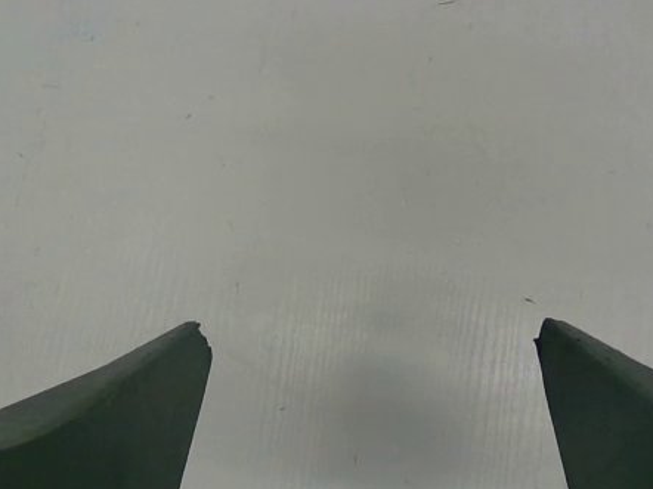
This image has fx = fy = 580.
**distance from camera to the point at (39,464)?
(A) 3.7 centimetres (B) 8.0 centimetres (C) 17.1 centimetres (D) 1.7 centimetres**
(B)

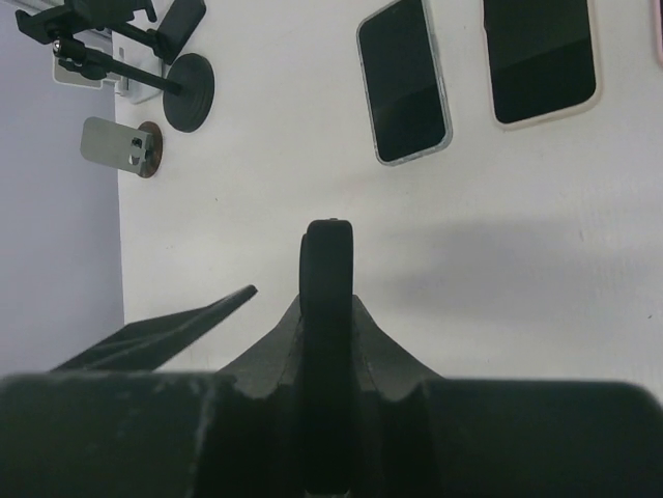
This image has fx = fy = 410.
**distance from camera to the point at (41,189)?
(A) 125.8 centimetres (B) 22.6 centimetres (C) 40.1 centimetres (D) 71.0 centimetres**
(D)

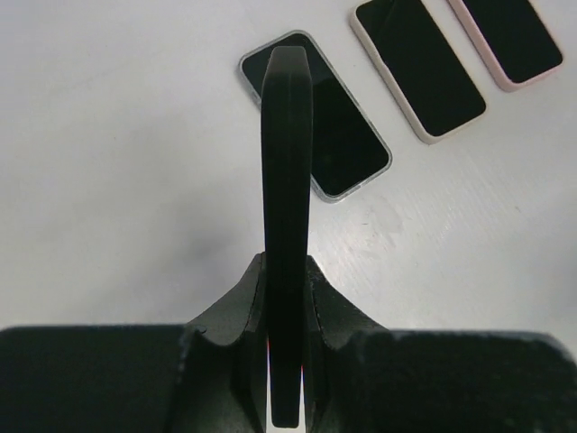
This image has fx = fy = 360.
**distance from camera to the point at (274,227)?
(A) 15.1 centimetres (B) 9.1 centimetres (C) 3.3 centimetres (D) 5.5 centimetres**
(B)

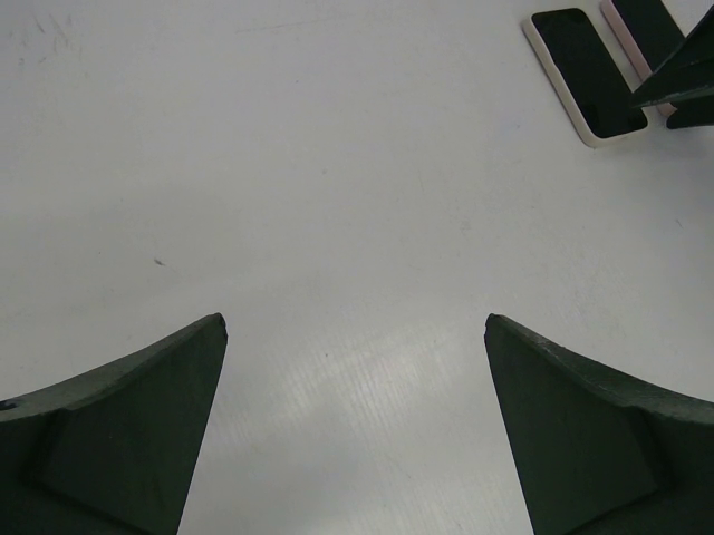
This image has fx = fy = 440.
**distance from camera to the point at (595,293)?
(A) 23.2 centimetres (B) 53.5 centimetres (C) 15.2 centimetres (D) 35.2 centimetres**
(D)

